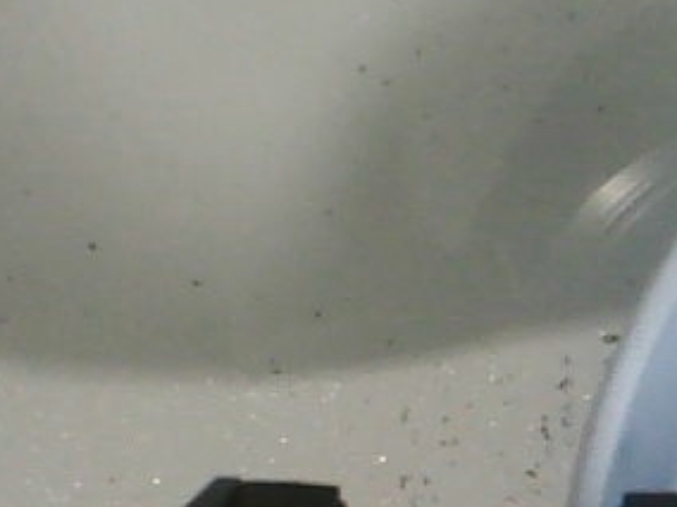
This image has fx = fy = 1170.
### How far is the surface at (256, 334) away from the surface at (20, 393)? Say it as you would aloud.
Three centimetres.

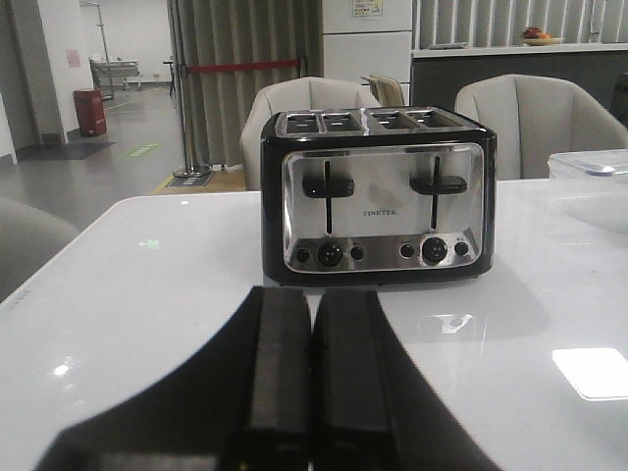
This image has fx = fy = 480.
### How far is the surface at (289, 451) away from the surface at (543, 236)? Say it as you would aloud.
Sixty-nine centimetres.

